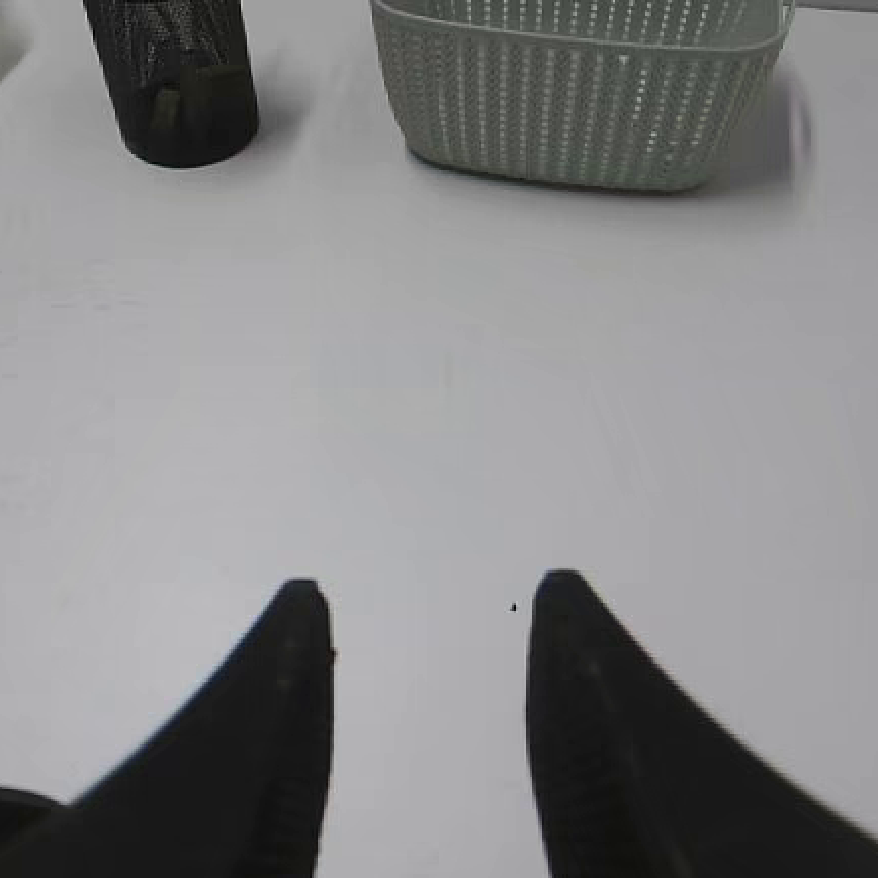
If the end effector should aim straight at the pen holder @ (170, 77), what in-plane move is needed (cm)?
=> left 12.2 centimeters, up 3.6 centimeters
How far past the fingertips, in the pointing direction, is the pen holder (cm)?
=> 43.0 centimeters
